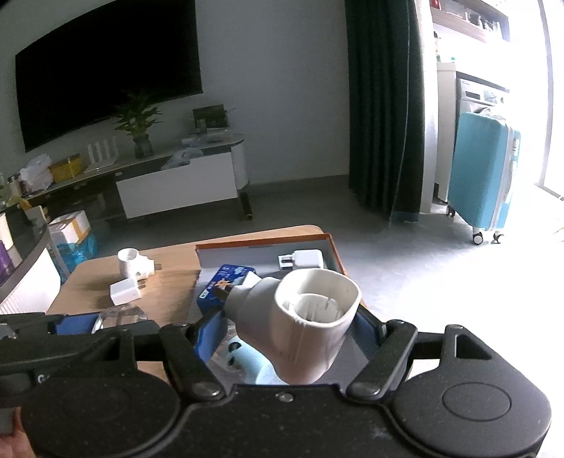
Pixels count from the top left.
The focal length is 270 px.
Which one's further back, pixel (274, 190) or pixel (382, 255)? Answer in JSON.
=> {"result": "pixel (274, 190)"}
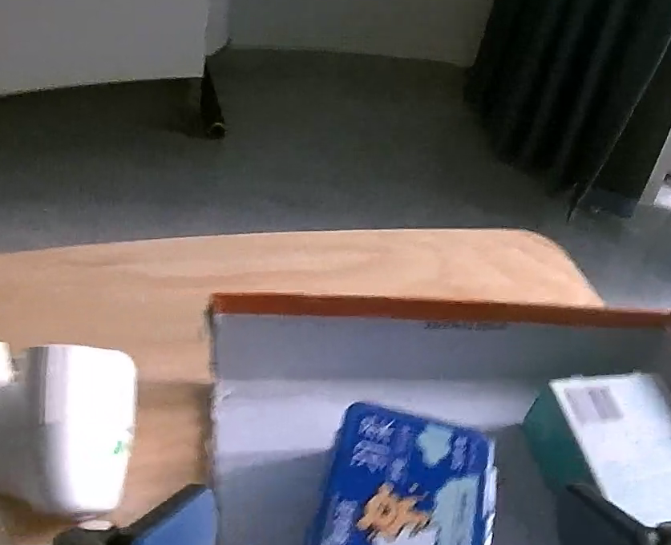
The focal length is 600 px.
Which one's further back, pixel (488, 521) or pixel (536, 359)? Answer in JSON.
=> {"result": "pixel (536, 359)"}
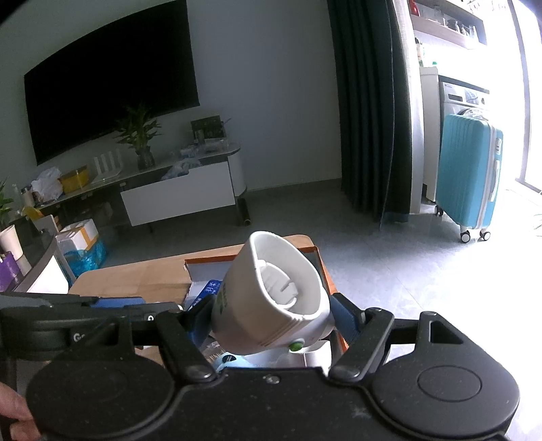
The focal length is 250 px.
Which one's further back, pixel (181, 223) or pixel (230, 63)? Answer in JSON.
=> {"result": "pixel (181, 223)"}
